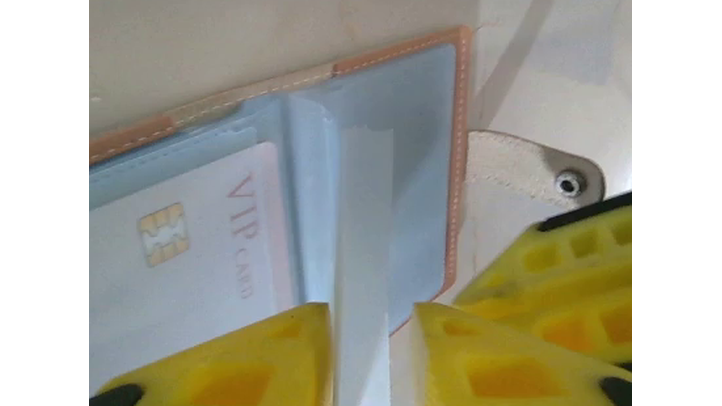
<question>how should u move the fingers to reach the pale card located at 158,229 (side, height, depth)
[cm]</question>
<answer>left by 4.1 centimeters, up by 1.3 centimeters and forward by 1.2 centimeters</answer>
